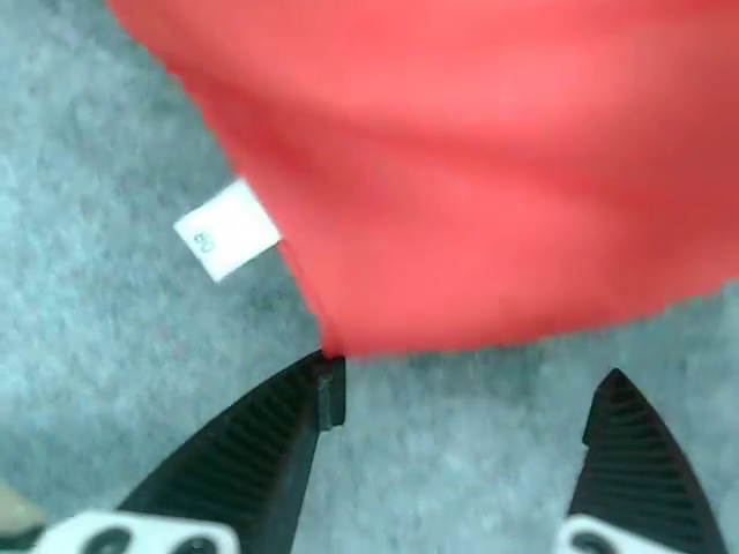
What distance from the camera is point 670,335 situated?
0.481 ft

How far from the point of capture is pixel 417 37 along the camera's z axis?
11.9cm

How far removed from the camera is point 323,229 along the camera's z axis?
136mm

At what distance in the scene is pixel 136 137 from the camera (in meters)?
0.128

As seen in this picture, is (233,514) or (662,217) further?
(662,217)

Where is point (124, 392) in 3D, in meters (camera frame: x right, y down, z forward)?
(-0.075, 0.034, 0.154)

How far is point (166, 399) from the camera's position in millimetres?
155

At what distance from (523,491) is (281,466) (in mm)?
104

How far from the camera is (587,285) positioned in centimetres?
14.0

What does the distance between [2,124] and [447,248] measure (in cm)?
11.4

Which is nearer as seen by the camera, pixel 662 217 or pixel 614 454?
pixel 614 454

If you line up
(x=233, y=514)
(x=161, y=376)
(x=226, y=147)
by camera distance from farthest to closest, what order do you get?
(x=161, y=376), (x=226, y=147), (x=233, y=514)

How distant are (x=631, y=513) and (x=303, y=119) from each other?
0.342 ft

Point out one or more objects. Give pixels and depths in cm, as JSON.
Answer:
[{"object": "little white tag", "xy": [228, 229], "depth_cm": 13.4}]

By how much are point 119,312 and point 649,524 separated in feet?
0.437

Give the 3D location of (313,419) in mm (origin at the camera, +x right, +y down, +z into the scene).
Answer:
(-15, 31, 114)

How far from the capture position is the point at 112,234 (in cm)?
13.6

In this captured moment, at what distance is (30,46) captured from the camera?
120mm
